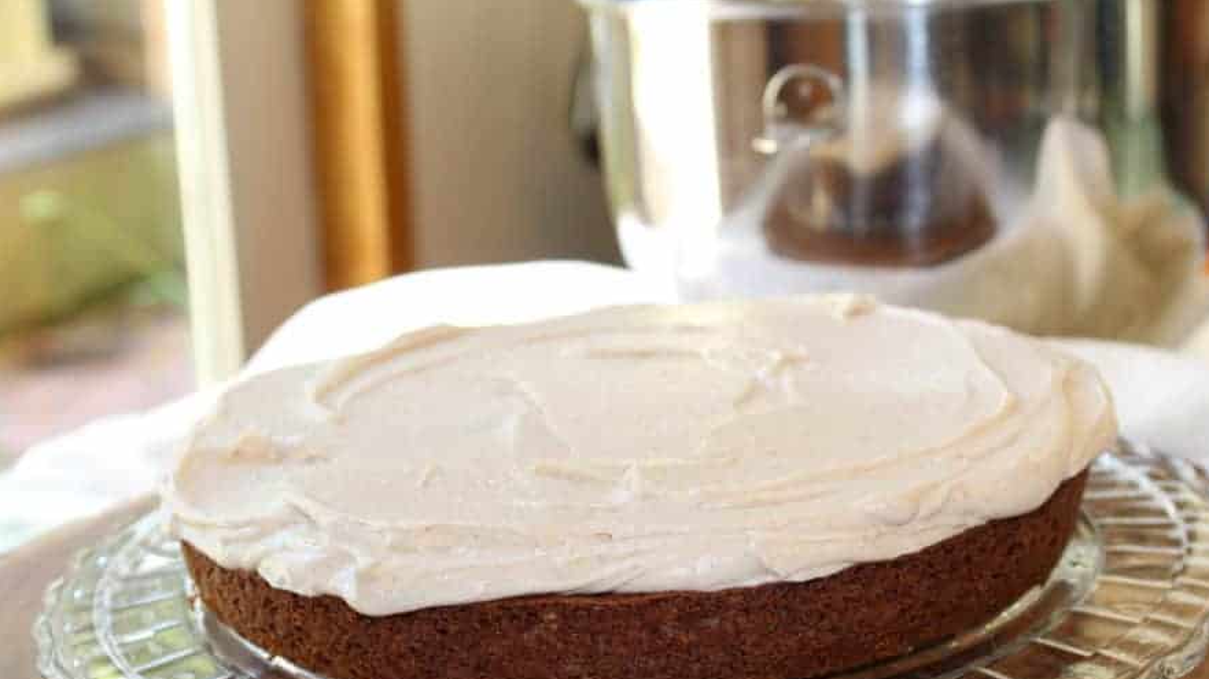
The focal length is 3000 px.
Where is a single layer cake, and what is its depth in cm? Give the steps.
Location: (641, 499)
Edges: (177, 534), (1112, 435)
Apparent size = sqrt((1112 - 177)^2 + (534 - 435)^2) = 940 px
Actual size ≈ 24.1 cm
Depth = focal length * actual size / apparent size = 3000 * 24.1 / 940 = 76.9 cm
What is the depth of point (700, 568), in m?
0.730
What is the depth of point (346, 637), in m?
0.757
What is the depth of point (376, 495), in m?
0.773
